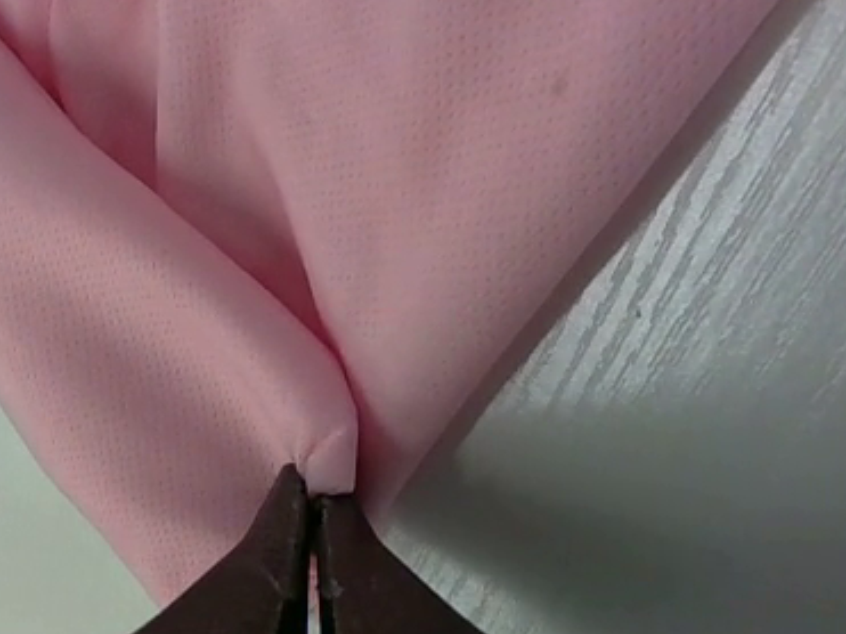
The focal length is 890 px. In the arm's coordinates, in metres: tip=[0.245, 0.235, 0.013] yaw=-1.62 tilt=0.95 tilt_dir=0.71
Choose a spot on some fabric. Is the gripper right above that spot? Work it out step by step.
Fabric: at (233, 117)
Where the gripper would land: (331, 482)
Error right in the picture ≈ -0.016 m
Error up in the picture ≈ 0.061 m
Picture right, in the arm's axes = (cos(yaw), sin(yaw)) = (cos(-1.62), sin(-1.62)) = (-0.049, -0.999)
Picture up, in the arm's axes = (-sin(yaw), cos(yaw)) = (0.999, -0.049)
Move = error right × picture right + error up × picture up = -0.016 × (-0.049, -0.999) + 0.061 × (0.999, -0.049) = (0.062, 0.013) m
New position = tip + move = (0.245, 0.235) + (0.062, 0.013) = (0.307, 0.248) m
Distance to move = √(0.062² + 0.013²) = 0.063 m
Lined up (within 0.02 m)? 0.063 ≥ 0.02, so no
